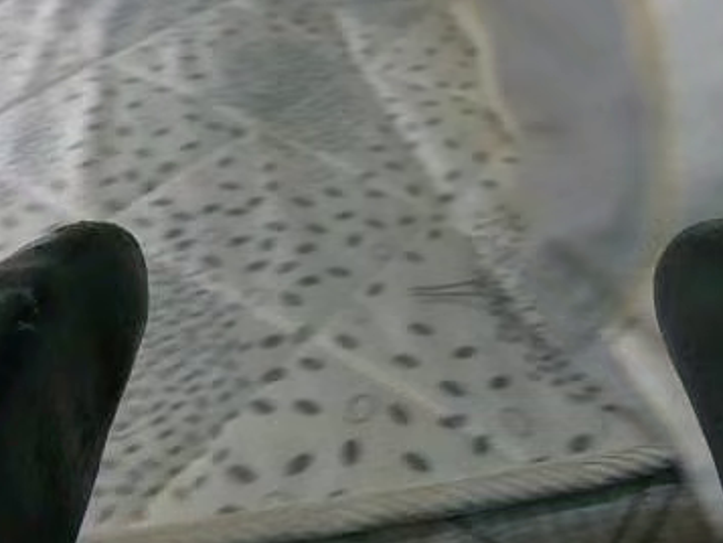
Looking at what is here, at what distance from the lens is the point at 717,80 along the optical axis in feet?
0.811

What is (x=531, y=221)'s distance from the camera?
33.7cm

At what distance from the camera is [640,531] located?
25.3 cm

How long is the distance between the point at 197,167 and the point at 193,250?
2.09 inches

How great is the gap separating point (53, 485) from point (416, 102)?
0.348 meters

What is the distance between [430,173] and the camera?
36.1 cm

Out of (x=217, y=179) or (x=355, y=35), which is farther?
(x=355, y=35)

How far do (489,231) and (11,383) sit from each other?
27.9 centimetres

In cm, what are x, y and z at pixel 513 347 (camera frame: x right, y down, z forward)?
(5.1, 2.6, 28.6)

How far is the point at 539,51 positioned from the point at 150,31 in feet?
0.700

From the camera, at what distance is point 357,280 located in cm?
30.5

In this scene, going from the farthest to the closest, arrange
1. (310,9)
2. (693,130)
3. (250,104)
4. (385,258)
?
(310,9)
(250,104)
(385,258)
(693,130)

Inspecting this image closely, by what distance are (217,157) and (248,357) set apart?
0.377ft

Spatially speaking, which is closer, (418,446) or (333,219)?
(418,446)

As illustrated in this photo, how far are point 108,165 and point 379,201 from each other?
0.116m

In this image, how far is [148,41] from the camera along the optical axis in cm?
42.8

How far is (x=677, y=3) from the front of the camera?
0.872 feet

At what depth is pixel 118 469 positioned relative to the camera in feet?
0.796

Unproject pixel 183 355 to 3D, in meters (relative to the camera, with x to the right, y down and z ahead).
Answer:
(-0.059, 0.027, 0.273)

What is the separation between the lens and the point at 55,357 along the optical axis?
0.075 meters

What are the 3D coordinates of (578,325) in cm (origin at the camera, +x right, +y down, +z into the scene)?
(7.6, 1.9, 29.4)

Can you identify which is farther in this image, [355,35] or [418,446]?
[355,35]

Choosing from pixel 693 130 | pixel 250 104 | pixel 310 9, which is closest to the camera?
pixel 693 130
